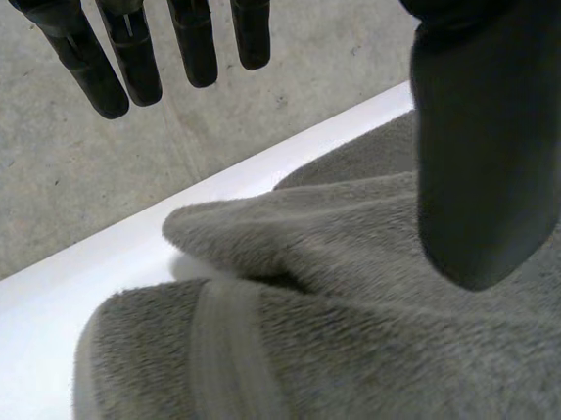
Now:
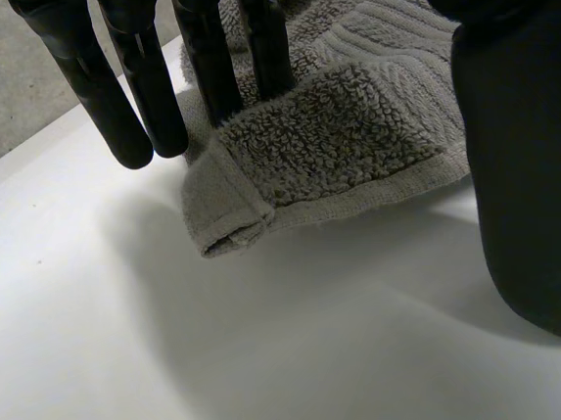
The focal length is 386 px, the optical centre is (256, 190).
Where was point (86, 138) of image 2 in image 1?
[129, 264]
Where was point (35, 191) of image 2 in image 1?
[81, 305]
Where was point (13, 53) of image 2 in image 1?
[97, 170]
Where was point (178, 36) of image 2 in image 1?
[227, 169]
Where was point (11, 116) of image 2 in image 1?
[82, 217]
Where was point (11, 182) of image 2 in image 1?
[67, 286]
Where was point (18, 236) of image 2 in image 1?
[59, 347]
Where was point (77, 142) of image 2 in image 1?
[122, 264]
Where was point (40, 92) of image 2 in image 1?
[109, 201]
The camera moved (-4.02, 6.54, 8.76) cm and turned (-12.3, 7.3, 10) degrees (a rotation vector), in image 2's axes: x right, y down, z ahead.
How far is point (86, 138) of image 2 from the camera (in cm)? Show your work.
Same point in image 1: (129, 264)
Lens distortion: small
Without the rotation = (129, 264) rotated by (12.3, -7.3, -10) degrees = (84, 208)
Disparity in y = 208 − 138 = 70 px
Pixels from centre = 208 − 190 = 18 px
Depth = (focal length × move down − pixels from centre × move ahead) ÷ disparity = (386 × 6.54 − 18 × 8.76) ÷ 70 = (2524.44 − 157.68) ÷ 70 = 2366.76 ÷ 70 = 33.8 cm
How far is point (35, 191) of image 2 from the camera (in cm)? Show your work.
Same point in image 1: (81, 305)
Lens distortion: small
Without the rotation = (81, 305) rotated by (12.3, -7.3, -10) degrees = (45, 257)
Disparity in y = 257 − 191 = 66 px
Pixels from centre = 257 − 190 = 67 px
Depth = (focal length × move down − pixels from centre × move ahead) ÷ disparity = (386 × 6.54 − 67 × 8.76) ÷ 66 = (2524.44 − 586.92) ÷ 66 = 1937.52 ÷ 66 = 29.4 cm
